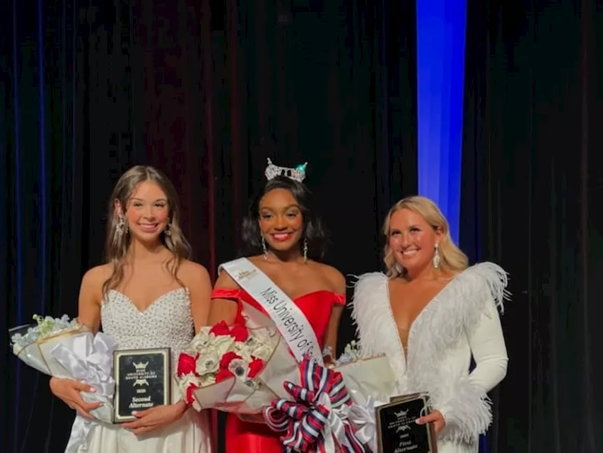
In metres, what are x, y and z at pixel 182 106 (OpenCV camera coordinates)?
(-0.53, -0.54, 3.52)

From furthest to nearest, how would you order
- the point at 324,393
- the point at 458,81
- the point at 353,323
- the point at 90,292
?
1. the point at 458,81
2. the point at 353,323
3. the point at 90,292
4. the point at 324,393

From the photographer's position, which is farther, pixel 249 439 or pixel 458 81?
pixel 458 81

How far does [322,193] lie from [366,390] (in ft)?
4.51

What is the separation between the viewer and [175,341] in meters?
2.60

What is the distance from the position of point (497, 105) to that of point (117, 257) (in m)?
1.84

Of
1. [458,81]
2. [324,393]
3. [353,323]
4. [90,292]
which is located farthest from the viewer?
[458,81]

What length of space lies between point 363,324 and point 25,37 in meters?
2.19

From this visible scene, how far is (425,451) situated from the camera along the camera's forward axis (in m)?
2.12

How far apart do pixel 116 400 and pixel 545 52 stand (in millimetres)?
2416

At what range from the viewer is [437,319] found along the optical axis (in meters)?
2.35

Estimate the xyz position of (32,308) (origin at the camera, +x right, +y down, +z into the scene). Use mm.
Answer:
(-1217, 373, 3542)

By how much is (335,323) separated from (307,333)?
19 cm

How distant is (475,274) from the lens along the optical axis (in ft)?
7.88

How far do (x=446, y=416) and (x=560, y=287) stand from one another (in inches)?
57.1

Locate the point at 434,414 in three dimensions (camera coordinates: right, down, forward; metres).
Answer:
(0.37, 0.53, 2.22)

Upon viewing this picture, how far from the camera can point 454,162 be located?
3.72m

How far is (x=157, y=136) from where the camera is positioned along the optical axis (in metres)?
3.52

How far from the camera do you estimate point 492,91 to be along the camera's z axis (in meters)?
3.55

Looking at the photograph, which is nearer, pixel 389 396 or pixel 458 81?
pixel 389 396

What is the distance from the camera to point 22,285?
3.55m

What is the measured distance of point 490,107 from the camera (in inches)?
140

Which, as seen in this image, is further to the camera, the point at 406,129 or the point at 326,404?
the point at 406,129
